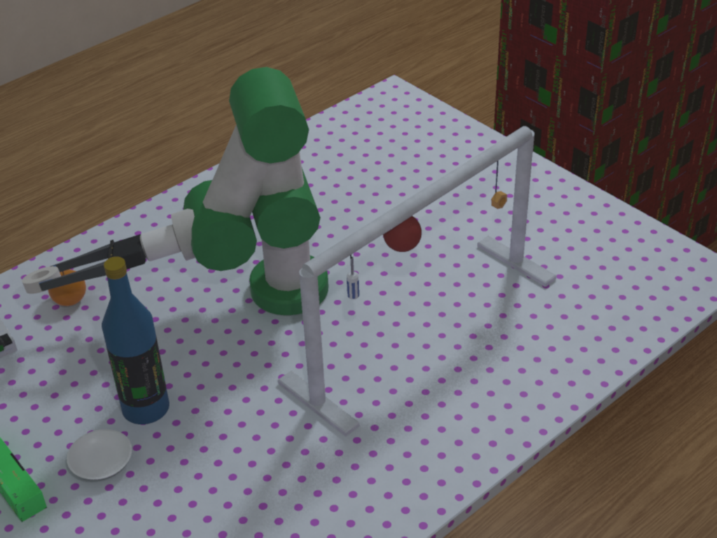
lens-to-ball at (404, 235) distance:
1.75m
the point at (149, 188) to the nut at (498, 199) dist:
2.13m
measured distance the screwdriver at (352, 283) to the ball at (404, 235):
0.11m
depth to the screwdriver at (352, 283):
1.73m
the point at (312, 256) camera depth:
2.06m
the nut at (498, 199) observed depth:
1.91m
